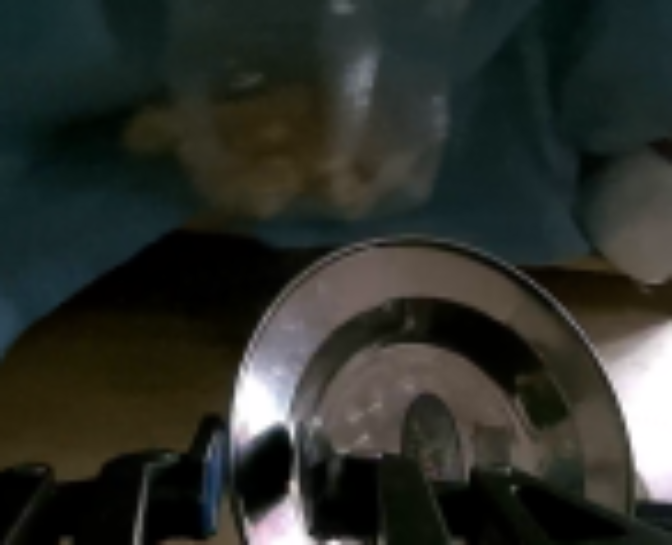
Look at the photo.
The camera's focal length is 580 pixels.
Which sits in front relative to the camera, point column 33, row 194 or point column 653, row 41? Point column 33, row 194
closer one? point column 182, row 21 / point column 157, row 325 Point column 182, row 21
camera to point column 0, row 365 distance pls 271 mm
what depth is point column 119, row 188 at 269 mm
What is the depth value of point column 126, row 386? 299 mm
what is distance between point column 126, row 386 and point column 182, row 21 198 mm
